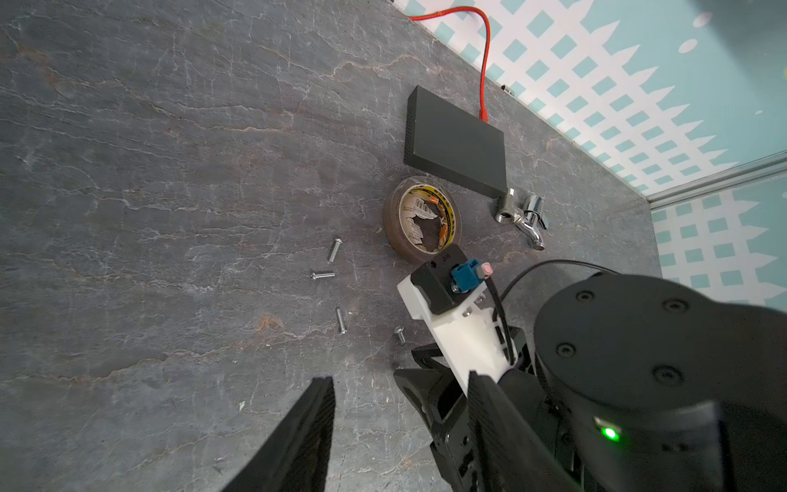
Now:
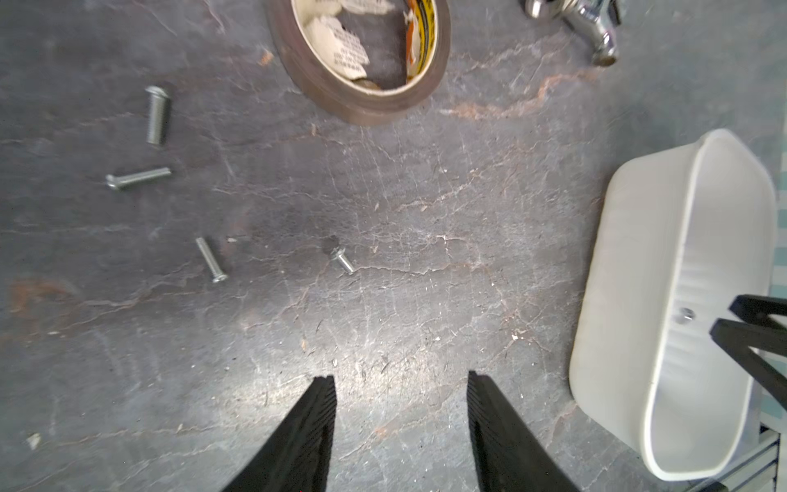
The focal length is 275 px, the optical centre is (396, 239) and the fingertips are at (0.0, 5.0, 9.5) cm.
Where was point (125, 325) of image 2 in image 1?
[296, 349]
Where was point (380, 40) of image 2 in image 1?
[427, 227]
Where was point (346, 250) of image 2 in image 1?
[402, 329]
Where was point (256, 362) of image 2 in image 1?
[348, 387]
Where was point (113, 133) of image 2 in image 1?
[315, 255]
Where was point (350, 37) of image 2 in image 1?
[416, 226]
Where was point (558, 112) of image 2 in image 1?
[515, 271]
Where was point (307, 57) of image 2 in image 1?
[401, 234]
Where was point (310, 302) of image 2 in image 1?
[379, 357]
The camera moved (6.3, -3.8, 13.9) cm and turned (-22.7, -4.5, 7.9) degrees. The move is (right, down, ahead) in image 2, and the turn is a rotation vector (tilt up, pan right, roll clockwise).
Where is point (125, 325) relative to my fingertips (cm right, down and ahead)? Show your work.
Same point in image 1: (296, 349)
Lens distortion: small
Without the rotation = (296, 349) rotated by (22.7, 4.5, -7.9) degrees = (334, 244)
Shift in x = 334 - 125 = 209 px
Pixels from centre = 334 - 396 = -62 px
Depth = (focal length · move right - pixels from centre · move ahead) / shift = (275 · 6.3 - (-62) · 13.9) / 209 = (1732.5 - (-861.8)) / 209 = 2594.3 / 209 = 12.4 cm
Right of the camera ≈ -12.3 cm
Down from the camera ≈ 3.7 cm
Offset = (right, down, depth) - fingertips = (-12.3, 3.7, 12.4) - (0.0, 5.0, 9.5) = (-12.3, -1.3, 2.9) cm
Between the fingers? no
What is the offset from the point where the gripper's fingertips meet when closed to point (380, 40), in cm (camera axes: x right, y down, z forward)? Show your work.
Same point in image 1: (427, 227)
Lens distortion: small
Without the rotation = (427, 227) rotated by (22.7, 4.5, -7.9) degrees = (444, 102)
Shift in x = 444 - 380 = 64 px
Pixels from centre = 444 - 396 = 48 px
Depth = (focal length · move right - pixels from centre · move ahead) / shift = (275 · 6.3 - 48 · 13.9) / 64 = (1732.5 - 667.2) / 64 = 1065.3 / 64 = 16.6 cm
Right of the camera ≈ -1.0 cm
Down from the camera ≈ -11.3 cm
Offset = (right, down, depth) - fingertips = (-1.0, -11.3, 16.6) - (0.0, 5.0, 9.5) = (-1.0, -16.3, 7.1) cm
Between the fingers? no
